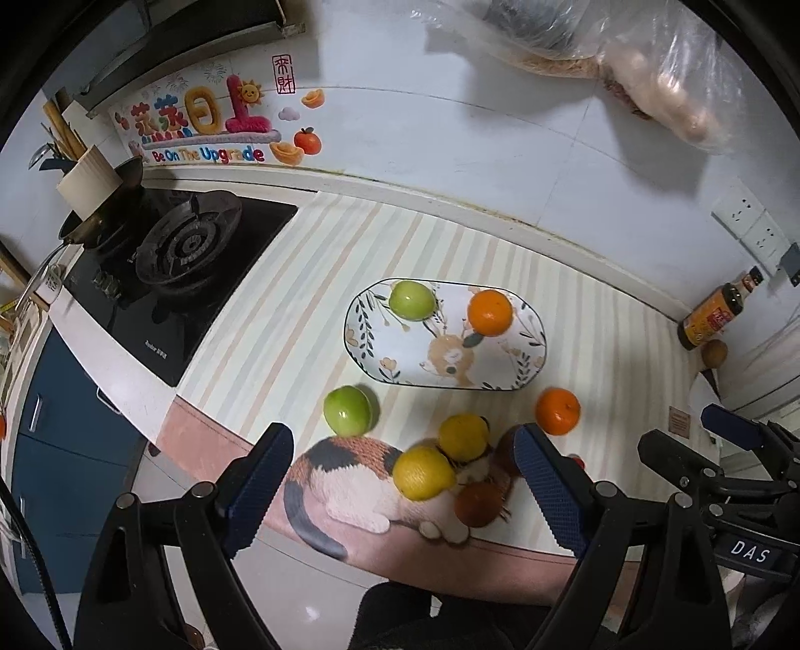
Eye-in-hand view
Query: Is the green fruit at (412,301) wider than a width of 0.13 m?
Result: No.
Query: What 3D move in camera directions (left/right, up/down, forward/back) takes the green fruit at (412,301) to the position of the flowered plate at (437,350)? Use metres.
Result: Right: 0.034 m, down: 0.062 m, forward: 0.021 m.
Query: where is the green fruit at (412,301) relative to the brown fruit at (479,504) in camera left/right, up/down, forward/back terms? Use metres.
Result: Left: 0.067 m, up: 0.219 m, forward: 0.101 m.
